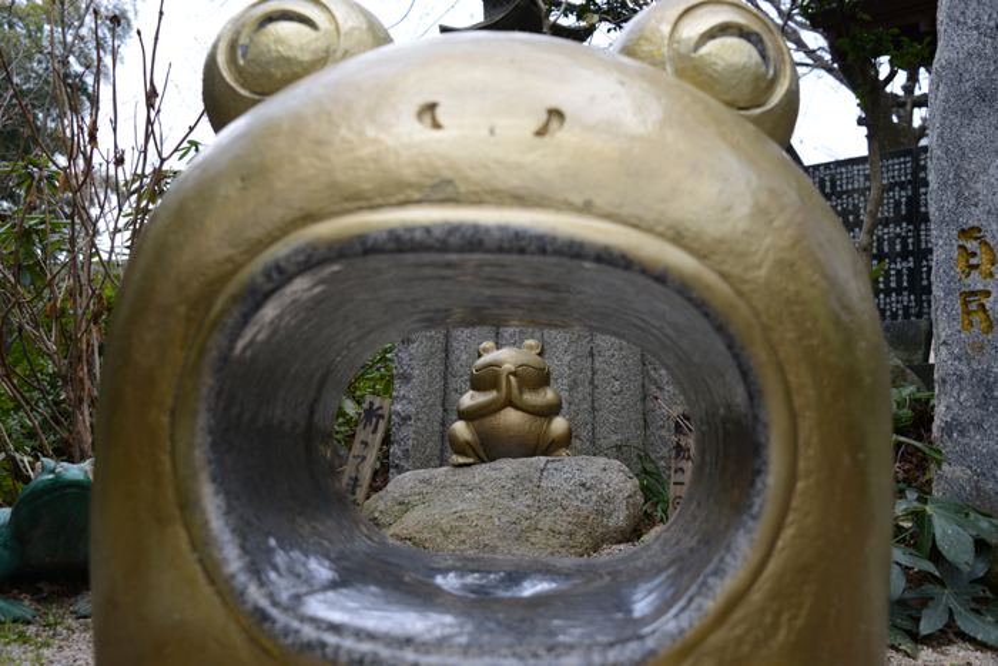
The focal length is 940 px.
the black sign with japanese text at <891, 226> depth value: 15.8 ft.
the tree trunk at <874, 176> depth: 14.0 ft.
